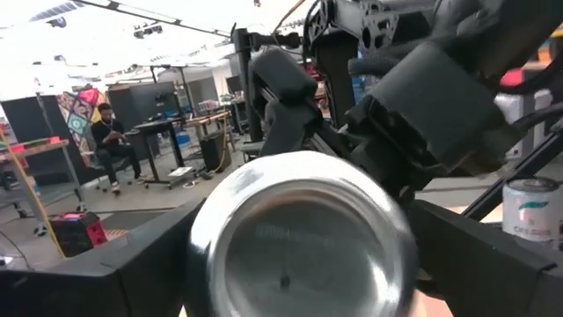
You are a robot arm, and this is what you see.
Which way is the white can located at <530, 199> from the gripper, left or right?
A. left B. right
B
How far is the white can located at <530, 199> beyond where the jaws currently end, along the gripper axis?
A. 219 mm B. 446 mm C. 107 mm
A
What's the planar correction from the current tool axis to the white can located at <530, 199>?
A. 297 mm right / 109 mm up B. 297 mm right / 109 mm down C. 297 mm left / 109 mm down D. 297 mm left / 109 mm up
B
